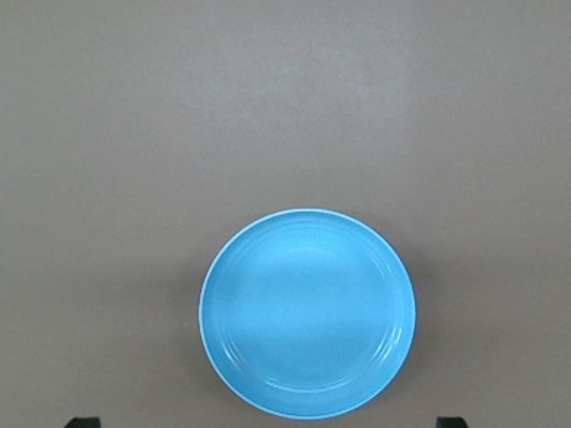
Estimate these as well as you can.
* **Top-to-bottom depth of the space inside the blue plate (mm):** 19
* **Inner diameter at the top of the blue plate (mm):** 186
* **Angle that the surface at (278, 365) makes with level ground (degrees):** 2
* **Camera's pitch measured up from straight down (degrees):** 6
